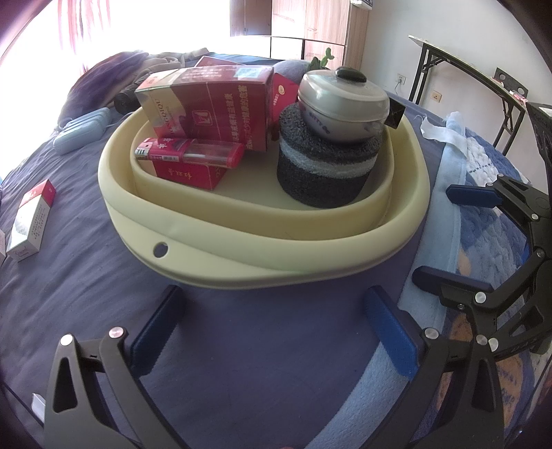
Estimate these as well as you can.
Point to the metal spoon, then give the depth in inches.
This photo doesn't show any metal spoon.
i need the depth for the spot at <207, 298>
Depth: 4.4 in.
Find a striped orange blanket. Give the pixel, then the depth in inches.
I'd need a view that shows the striped orange blanket, and this one doesn't.
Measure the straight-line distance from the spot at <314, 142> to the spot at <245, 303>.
Looks like 3.8 in.
